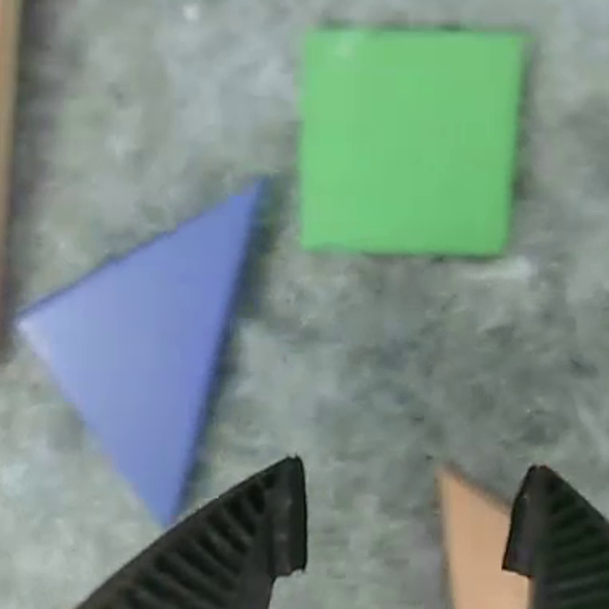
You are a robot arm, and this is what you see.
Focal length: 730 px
If the green square were moved to the other side of the purple-blue triangle located at (x=130, y=338), which way would it travel in the picture, left or right?
A. right
B. left
=> B
Turning the photo upside down by spinning it 180 degrees, on which side would the green square appear, left or right?
A. right
B. left
=> B
Suppose this photo were printed on window glass so it reads correctly from indoors. Seen from outdoors, is the purple-blue triangle located at (x=130, y=338) to the left or right of the tan triangle located at (x=492, y=595)?
A. right
B. left
=> A
Ranked by vertical place in the image, with rank 1 nearest the top edge, which of the purple-blue triangle located at (x=130, y=338) or the green square has the higher-numbered rank?
A. the green square
B. the purple-blue triangle
=> B
